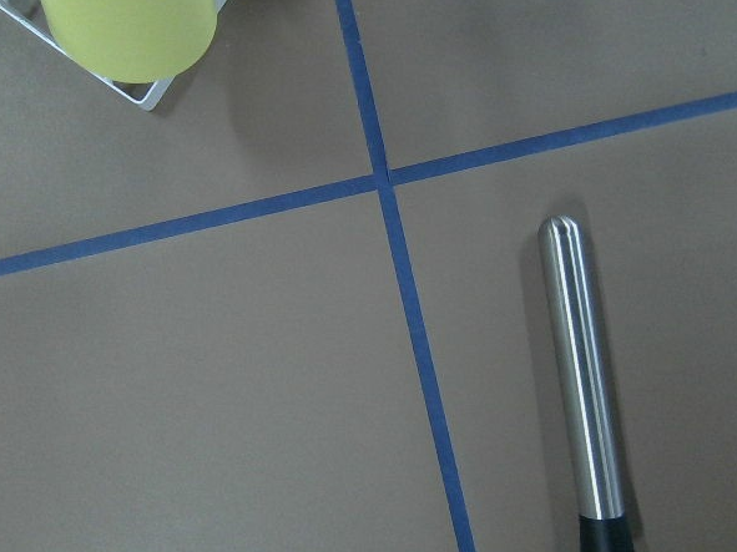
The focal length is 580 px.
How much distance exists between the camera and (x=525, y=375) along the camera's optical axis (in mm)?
351

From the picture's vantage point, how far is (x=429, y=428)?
0.350m

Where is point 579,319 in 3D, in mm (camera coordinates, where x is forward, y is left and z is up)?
(335, -122, -25)

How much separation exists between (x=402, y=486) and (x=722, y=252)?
240 mm

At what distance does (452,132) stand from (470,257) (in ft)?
0.249

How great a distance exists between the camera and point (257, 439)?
350mm

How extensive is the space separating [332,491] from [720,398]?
242 mm

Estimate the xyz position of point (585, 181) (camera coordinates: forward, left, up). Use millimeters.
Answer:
(352, -131, 57)

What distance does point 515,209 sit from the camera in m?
0.351

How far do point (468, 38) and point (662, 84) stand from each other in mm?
121

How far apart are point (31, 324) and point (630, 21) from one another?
0.406m

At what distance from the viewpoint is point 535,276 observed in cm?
35.1

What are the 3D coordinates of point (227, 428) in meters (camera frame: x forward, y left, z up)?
(0.350, 0.086, -0.093)

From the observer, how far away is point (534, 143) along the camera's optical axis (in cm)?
35.2

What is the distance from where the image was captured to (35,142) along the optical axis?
0.351 metres

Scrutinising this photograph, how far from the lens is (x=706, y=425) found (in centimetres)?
35.0

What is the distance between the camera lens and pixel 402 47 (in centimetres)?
35.2

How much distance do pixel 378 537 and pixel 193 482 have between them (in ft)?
0.384
